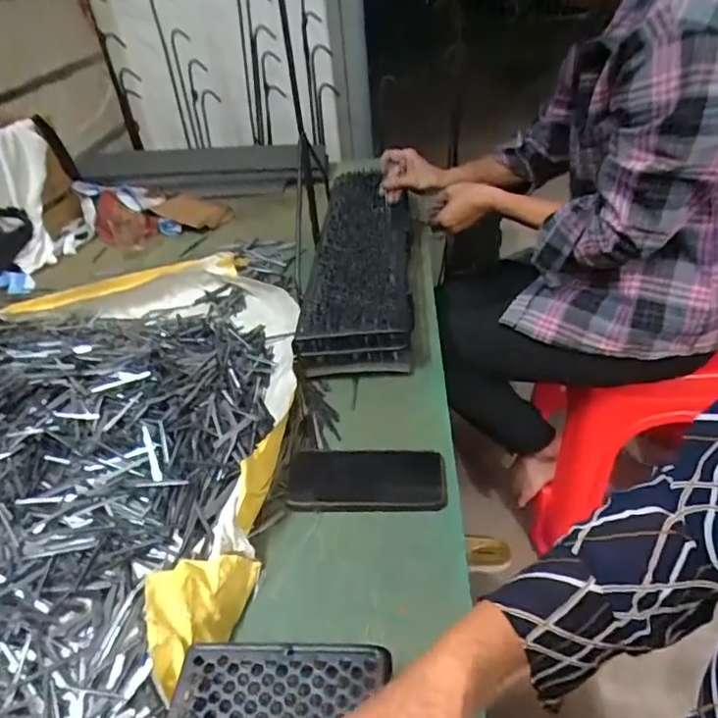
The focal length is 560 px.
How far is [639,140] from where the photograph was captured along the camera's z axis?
2.322 feet

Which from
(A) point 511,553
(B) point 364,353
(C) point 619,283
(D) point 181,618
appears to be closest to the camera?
(D) point 181,618

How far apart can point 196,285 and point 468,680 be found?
0.80 m

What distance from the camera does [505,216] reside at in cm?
92.6

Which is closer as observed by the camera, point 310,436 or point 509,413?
point 310,436

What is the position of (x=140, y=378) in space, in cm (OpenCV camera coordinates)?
(-27.1, 2.4, 70.0)

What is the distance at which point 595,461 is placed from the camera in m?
1.07

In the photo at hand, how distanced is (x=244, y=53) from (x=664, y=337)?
158.5 cm

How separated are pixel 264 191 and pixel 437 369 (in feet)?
2.63

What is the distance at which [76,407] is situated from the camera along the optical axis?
664mm

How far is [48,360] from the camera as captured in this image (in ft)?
2.25

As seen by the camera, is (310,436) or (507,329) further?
(507,329)

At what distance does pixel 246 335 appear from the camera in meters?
0.82

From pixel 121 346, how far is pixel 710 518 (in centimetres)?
70.7

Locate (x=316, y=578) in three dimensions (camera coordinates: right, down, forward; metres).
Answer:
(-0.040, 0.203, 0.521)

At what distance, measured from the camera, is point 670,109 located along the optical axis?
0.66 meters

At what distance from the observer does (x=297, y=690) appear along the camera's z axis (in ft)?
1.26

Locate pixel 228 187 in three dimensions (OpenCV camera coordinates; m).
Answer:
(-0.322, -0.421, 1.383)

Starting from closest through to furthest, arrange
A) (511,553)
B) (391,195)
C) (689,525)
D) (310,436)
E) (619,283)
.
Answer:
(689,525)
(310,436)
(619,283)
(391,195)
(511,553)

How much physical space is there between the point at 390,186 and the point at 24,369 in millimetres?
662

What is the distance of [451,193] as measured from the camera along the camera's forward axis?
37.01 inches

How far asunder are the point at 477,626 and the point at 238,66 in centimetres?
192.2

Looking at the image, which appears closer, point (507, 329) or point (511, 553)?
point (507, 329)
